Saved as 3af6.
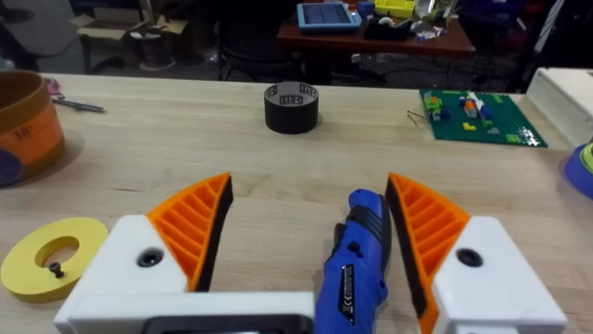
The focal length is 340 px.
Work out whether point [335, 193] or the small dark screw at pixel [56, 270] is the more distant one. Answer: point [335, 193]
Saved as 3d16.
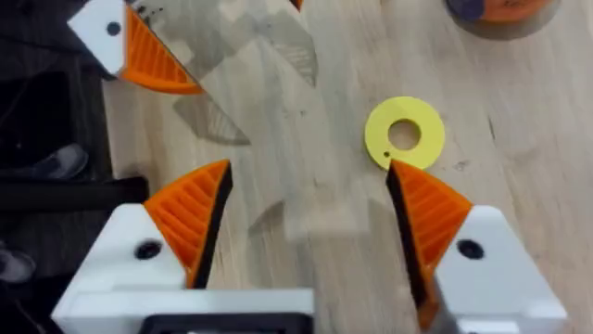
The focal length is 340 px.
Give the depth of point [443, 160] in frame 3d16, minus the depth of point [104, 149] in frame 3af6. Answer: -8.5 cm
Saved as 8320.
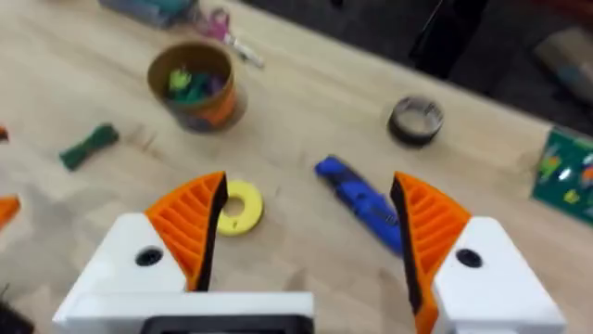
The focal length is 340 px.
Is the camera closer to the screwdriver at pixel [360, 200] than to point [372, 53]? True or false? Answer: true
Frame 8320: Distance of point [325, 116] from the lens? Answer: 63.2 cm
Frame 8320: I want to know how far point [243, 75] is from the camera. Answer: 67.3 cm
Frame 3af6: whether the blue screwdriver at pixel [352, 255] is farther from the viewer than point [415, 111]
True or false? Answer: false
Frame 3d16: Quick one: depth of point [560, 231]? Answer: 37.3 cm
